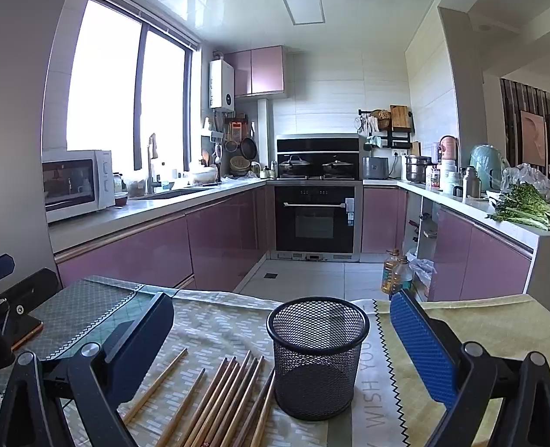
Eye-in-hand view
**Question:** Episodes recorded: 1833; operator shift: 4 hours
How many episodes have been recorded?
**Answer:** 1833 episodes have been recorded.

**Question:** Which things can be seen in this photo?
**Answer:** Mesh cup, wooden sticks, grippers, tablecloth, microwave, oven, cabinets, bottles, leafy greens

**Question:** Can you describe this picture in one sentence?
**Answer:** Two dark gripper arms reach over a cloth-covered table holding thin wooden sticks and a black mesh cup, with a kitchen of purple cabinets behind it.

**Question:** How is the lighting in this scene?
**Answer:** Bright daylight comes through the window on the left, which looks washed out.

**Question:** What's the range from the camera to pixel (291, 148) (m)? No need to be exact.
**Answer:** 2.8

